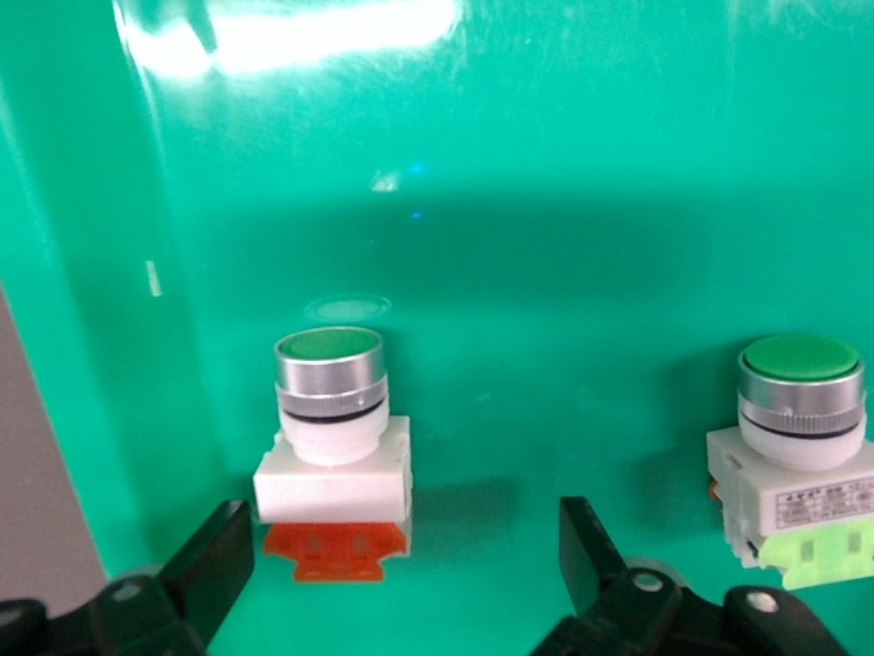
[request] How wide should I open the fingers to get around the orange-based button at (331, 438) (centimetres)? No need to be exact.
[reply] Around 4cm
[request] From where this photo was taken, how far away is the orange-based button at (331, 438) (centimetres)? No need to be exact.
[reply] Around 13cm
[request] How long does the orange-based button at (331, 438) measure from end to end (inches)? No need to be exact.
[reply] Around 3in
